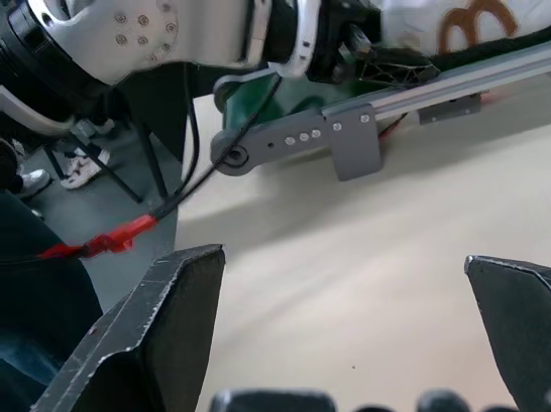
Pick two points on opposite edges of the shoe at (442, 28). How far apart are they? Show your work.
True size ≈ 13.6 cm
Opposite edges: (382, 28), (549, 28)
Size in the image = 549 - 382 = 167 px
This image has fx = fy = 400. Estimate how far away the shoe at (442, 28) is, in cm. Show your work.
Depth = focal length * true size / size in the image = 400 * 13.6 / 167 = 32.6 cm
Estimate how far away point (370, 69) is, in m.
0.293
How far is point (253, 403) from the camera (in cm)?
4.8
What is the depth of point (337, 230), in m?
0.320
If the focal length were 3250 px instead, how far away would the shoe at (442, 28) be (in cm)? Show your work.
Depth = focal length * true size / size in the image = 3250 * 13.6 / 167 = 264.7 cm
